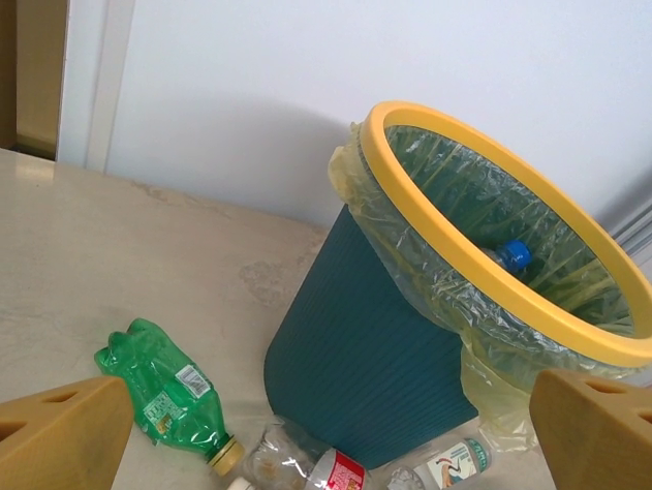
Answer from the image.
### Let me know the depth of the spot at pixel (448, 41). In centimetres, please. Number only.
54.7

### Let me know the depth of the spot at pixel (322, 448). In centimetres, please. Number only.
37.6

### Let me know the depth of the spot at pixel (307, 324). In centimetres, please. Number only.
37.6

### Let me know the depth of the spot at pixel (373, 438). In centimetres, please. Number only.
36.2

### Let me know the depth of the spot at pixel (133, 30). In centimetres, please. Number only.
47.5

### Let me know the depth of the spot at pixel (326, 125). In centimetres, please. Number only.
60.7

